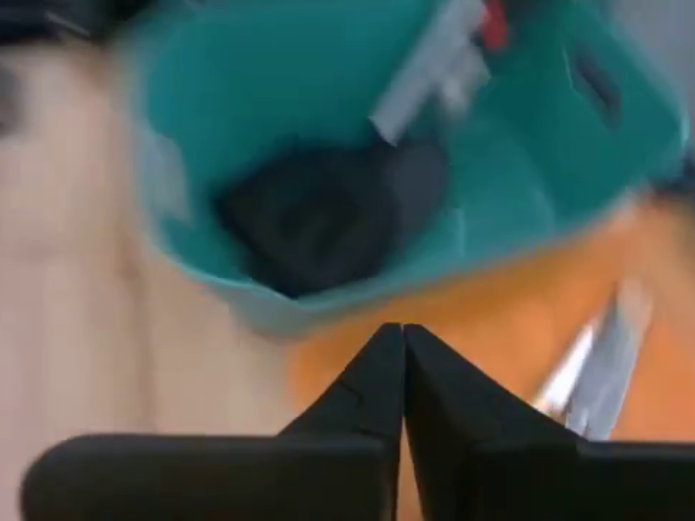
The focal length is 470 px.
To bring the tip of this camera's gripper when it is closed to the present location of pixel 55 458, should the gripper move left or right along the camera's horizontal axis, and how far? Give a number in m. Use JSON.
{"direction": "left", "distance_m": 0.036}

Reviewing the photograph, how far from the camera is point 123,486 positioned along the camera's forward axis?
3.6cm

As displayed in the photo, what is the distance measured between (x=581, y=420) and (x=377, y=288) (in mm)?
148

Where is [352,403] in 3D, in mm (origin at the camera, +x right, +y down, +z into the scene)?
(1, 20, 67)

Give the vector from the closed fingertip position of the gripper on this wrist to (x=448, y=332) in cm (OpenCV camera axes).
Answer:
(4.8, 2.5, 17.7)

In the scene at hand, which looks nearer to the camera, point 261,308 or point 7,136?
point 261,308

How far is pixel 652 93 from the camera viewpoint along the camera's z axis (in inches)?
9.16

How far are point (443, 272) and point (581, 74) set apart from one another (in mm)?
158

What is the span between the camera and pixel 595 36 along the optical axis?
0.864 ft

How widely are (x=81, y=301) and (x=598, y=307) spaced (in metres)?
0.326

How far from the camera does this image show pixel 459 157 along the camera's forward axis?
33.8 centimetres

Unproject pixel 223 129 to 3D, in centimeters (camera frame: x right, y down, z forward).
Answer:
(-7.7, -8.1, 29.4)

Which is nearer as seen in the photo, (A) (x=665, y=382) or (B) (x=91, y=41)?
(A) (x=665, y=382)

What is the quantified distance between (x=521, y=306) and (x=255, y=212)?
177 millimetres

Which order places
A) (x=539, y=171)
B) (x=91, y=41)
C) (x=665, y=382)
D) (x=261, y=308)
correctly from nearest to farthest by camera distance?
1. (x=261, y=308)
2. (x=665, y=382)
3. (x=539, y=171)
4. (x=91, y=41)

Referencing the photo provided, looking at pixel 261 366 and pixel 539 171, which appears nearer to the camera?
pixel 261 366

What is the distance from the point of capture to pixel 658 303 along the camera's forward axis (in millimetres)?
293

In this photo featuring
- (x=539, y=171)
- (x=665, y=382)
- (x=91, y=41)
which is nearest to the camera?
(x=665, y=382)

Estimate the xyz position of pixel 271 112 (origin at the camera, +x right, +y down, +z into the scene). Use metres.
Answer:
(-0.049, -0.096, 0.307)

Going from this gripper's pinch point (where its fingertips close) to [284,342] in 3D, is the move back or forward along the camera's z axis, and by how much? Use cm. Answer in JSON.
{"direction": "forward", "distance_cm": 17.6}

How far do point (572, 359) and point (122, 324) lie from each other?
0.900ft

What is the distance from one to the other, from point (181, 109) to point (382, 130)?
125 mm

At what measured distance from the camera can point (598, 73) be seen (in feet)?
0.869

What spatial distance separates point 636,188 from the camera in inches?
8.81

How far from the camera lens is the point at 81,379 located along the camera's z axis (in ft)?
0.903

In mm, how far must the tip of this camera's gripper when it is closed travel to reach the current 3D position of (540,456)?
66

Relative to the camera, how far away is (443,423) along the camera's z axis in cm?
7.0
